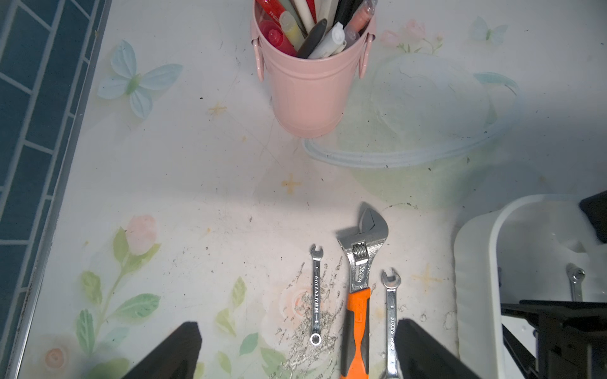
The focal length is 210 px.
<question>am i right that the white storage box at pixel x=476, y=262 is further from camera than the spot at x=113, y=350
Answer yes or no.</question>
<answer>no</answer>
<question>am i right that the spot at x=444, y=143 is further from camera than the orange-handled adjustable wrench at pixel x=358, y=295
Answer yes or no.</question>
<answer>yes</answer>
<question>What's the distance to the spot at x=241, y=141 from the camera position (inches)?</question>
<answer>10.9 inches</answer>
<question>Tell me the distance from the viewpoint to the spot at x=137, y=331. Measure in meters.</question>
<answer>0.246 meters</answer>
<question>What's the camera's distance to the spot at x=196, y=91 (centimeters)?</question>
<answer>29.1 centimeters</answer>
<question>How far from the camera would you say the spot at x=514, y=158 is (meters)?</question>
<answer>0.259 meters</answer>
